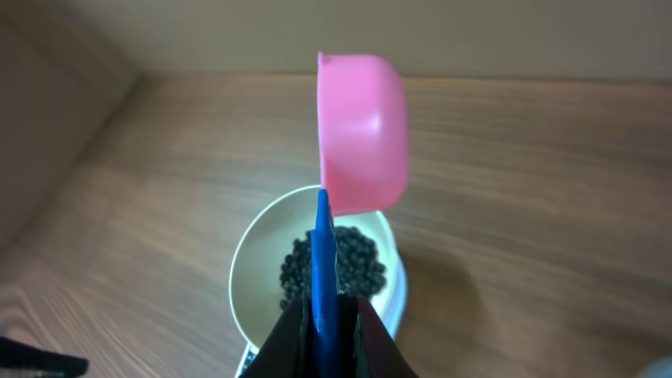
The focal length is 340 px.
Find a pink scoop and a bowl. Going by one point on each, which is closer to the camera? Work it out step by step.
Pink scoop: at (362, 132), depth ≈ 12.4 cm
Bowl: at (280, 225), depth ≈ 37.7 cm
Compare the depths: 12.4 < 37.7
Answer: pink scoop
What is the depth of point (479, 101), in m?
0.443
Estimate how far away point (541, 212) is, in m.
0.351
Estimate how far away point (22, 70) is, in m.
0.704
